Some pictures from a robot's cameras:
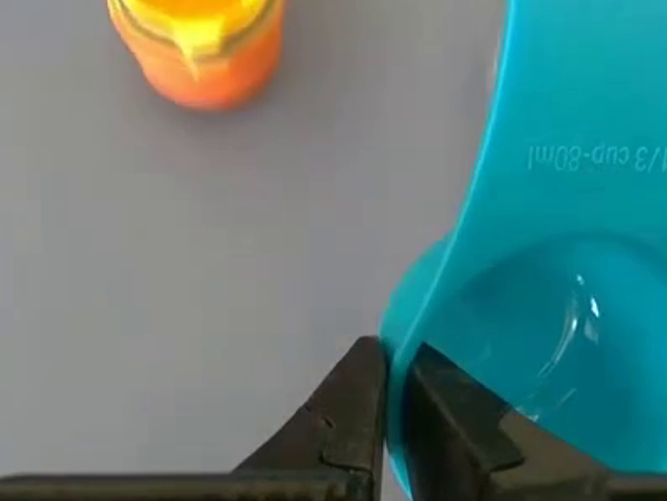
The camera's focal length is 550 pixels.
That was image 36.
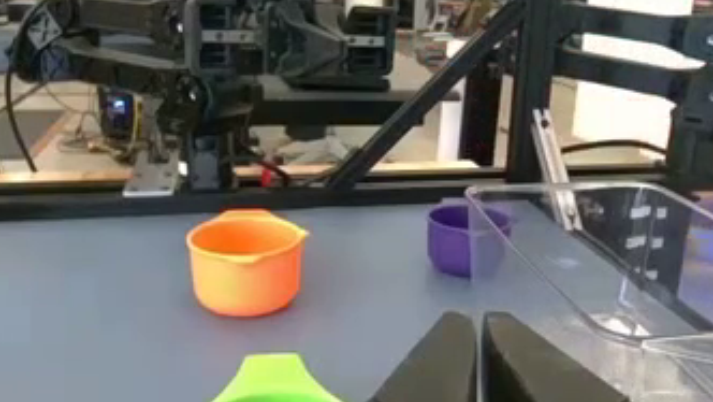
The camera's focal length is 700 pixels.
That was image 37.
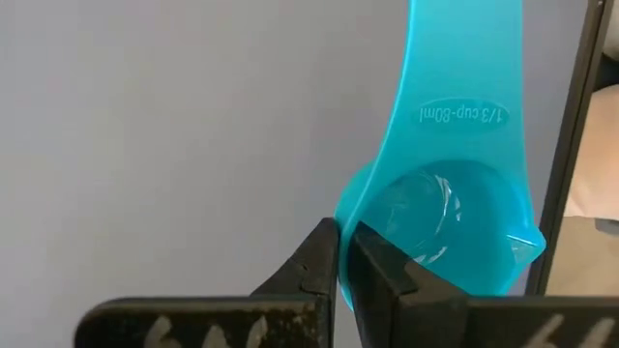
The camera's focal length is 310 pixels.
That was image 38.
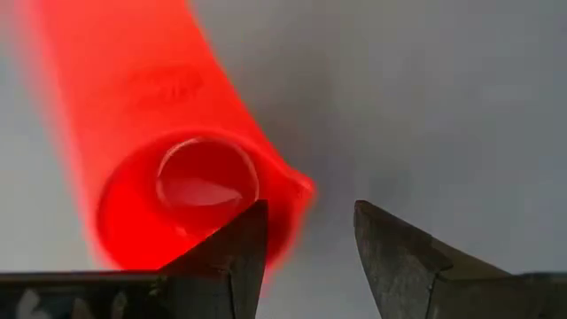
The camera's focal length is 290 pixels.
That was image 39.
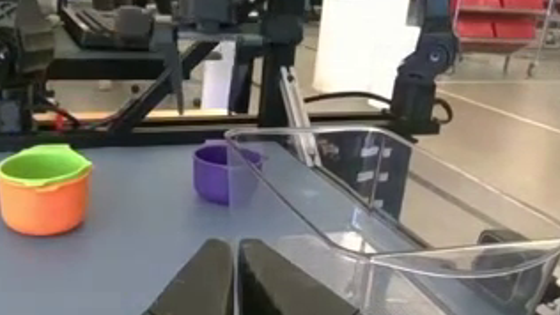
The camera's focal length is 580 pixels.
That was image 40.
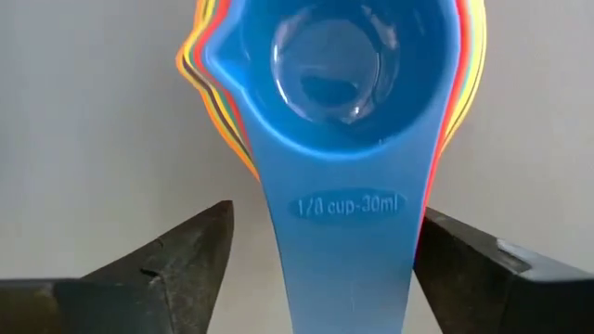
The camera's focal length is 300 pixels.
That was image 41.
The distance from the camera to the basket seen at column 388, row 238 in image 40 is 55 centimetres.
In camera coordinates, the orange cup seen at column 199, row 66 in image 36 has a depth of 25 centimetres.
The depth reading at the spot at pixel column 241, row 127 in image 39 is 11 centimetres.
